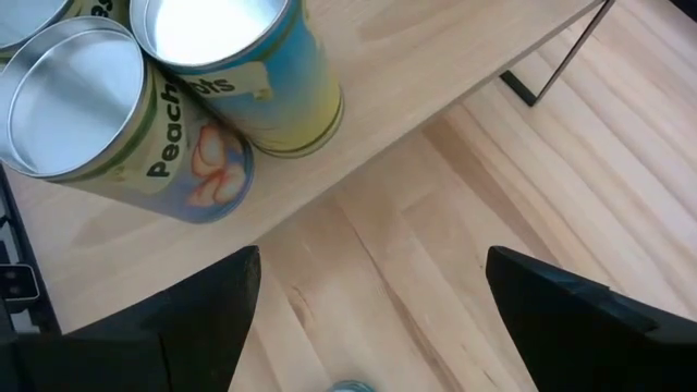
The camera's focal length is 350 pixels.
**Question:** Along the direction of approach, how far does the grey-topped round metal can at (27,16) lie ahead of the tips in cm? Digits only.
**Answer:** 7

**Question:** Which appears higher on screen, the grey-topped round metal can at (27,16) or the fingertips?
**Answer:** the grey-topped round metal can at (27,16)

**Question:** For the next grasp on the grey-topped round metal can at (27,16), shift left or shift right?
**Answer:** left

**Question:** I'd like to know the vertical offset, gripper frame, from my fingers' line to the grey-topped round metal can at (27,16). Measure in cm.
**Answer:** up 8

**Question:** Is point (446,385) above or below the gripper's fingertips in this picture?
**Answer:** below

